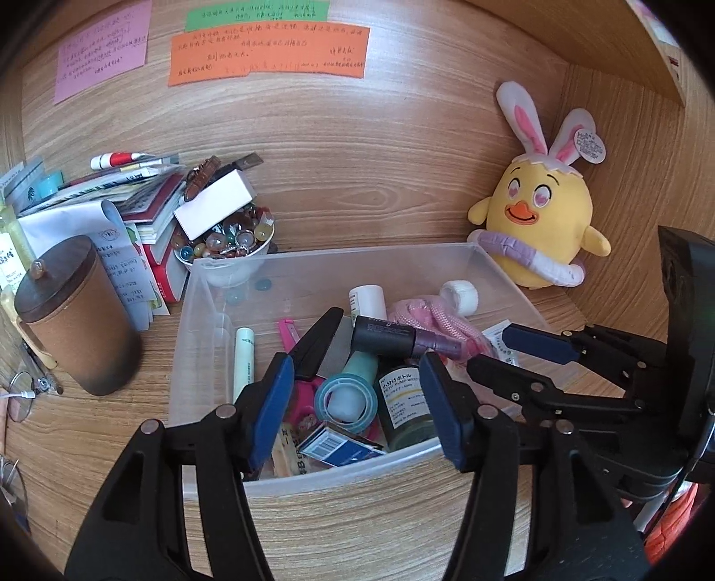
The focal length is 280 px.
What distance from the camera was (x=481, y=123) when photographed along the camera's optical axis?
0.29m

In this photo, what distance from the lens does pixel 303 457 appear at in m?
0.14

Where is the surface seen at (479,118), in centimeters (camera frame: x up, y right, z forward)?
(22.5, 16.2, 28.5)

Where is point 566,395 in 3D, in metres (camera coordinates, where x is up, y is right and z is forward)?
(-0.050, 0.098, 0.093)

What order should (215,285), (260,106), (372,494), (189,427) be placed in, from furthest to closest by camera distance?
(260,106) → (215,285) → (372,494) → (189,427)

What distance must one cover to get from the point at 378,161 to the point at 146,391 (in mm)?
343

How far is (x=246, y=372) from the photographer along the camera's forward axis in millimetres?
185

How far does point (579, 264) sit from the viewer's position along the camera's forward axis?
264mm

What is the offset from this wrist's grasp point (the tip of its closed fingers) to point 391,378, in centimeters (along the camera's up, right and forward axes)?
(-2.4, 2.3, 4.0)

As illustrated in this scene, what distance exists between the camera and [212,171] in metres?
0.20

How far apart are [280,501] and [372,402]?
0.09 metres

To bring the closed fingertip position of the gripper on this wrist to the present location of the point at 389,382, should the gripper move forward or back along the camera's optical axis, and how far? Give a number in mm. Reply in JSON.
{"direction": "forward", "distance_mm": 39}

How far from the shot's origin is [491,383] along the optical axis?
5.26 inches

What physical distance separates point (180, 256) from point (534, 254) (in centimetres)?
36.3

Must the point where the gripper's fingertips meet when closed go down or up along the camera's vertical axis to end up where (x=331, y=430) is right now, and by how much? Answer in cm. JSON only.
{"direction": "down", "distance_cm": 4.2}

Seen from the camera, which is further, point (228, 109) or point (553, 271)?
point (553, 271)

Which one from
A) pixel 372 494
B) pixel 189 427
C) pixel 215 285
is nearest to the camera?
pixel 189 427

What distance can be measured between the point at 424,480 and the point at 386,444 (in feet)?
0.14

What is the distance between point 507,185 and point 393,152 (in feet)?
0.51

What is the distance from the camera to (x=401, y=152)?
0.995 feet

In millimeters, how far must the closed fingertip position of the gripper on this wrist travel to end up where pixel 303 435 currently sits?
72

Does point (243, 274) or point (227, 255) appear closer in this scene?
point (243, 274)

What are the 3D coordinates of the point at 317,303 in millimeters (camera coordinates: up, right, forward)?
(-14, -36, 246)

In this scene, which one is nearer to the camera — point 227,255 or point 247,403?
point 247,403

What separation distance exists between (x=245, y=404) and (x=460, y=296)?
0.22 m

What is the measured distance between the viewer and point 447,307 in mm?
245

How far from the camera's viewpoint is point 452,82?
0.813 feet
